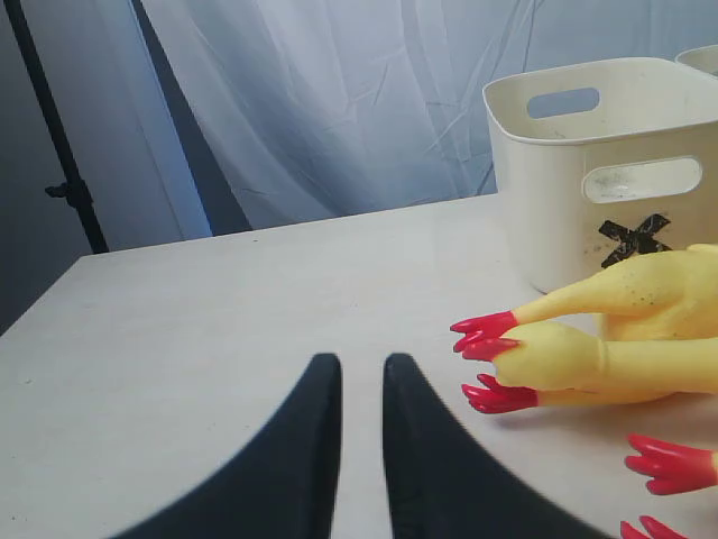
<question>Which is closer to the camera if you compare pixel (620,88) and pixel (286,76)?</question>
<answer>Pixel (620,88)</answer>
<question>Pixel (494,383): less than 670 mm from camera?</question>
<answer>Yes</answer>
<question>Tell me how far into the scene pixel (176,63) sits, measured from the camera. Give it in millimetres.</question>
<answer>864 mm</answer>
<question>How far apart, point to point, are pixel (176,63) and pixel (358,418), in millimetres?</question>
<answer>683 mm</answer>
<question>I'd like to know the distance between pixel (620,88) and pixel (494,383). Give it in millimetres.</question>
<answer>400 mm</answer>
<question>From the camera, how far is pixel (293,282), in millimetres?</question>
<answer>579 mm</answer>
